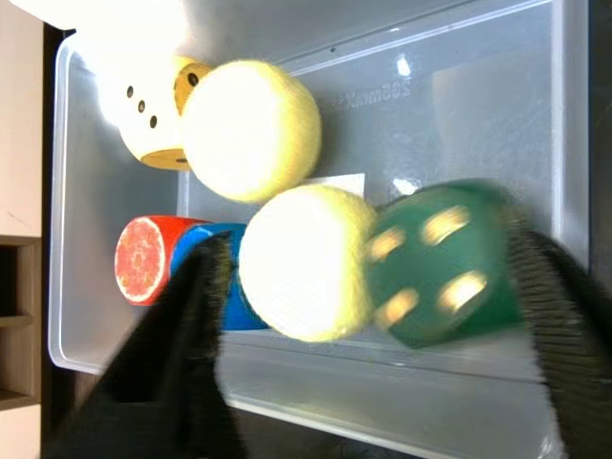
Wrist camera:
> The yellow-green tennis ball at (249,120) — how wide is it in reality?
around 6 cm
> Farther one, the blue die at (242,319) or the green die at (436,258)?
the blue die
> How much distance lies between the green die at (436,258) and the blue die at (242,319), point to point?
around 11 cm
